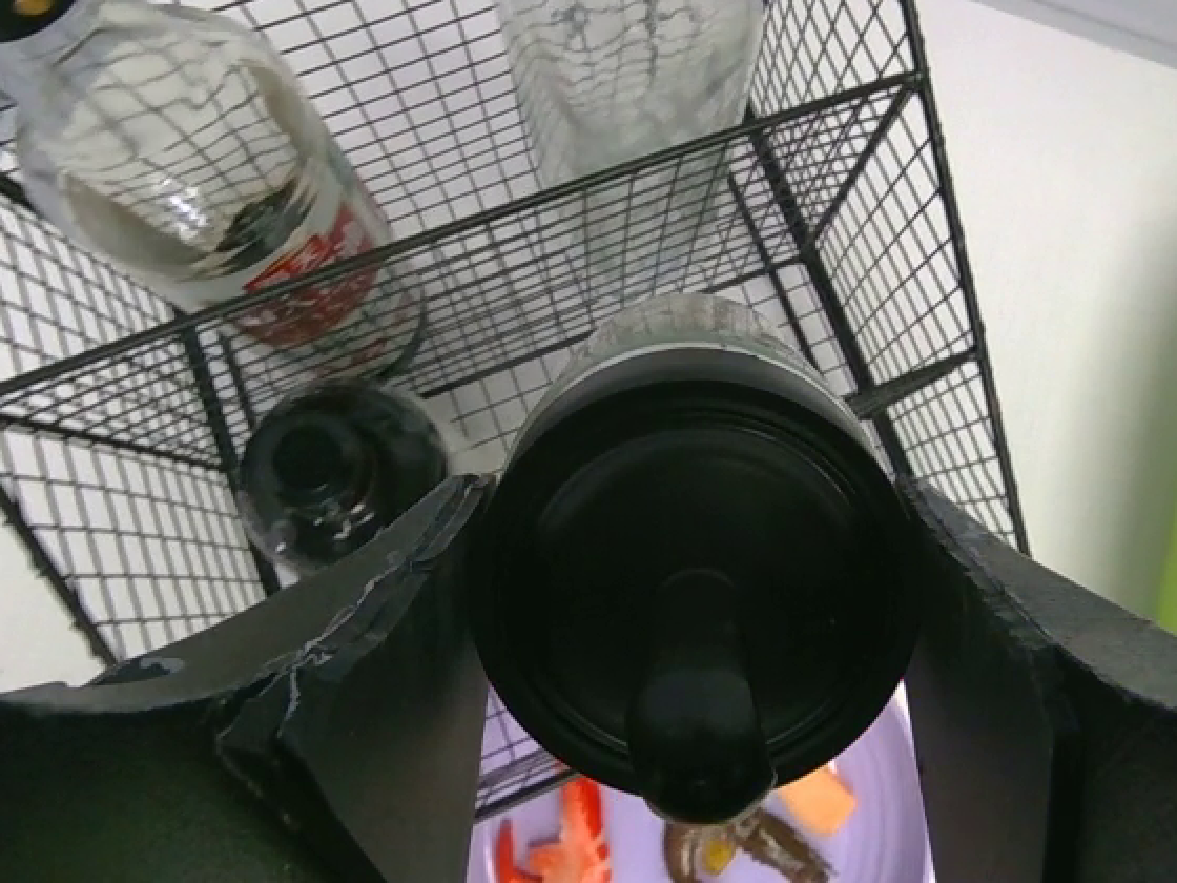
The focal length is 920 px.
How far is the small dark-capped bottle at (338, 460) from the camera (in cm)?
24.7
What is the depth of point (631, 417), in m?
0.113
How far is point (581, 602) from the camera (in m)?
0.117
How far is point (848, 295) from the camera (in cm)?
44.3
